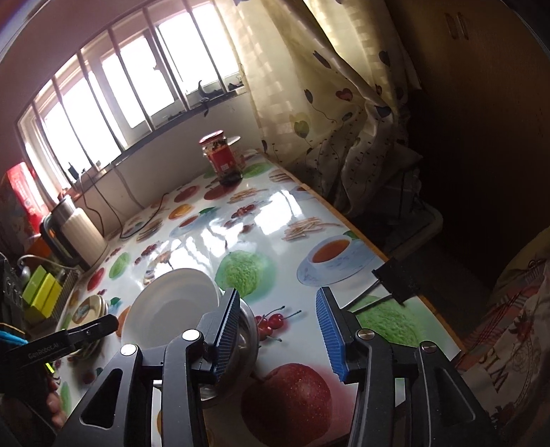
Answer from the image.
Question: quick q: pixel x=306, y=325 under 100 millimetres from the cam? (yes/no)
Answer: no

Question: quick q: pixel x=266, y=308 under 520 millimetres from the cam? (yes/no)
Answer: yes

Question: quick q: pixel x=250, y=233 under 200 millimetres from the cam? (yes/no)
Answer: no

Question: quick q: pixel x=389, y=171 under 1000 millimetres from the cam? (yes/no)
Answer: yes

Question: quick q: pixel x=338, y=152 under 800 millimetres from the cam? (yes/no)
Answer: yes

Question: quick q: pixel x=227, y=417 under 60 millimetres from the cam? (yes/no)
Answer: no

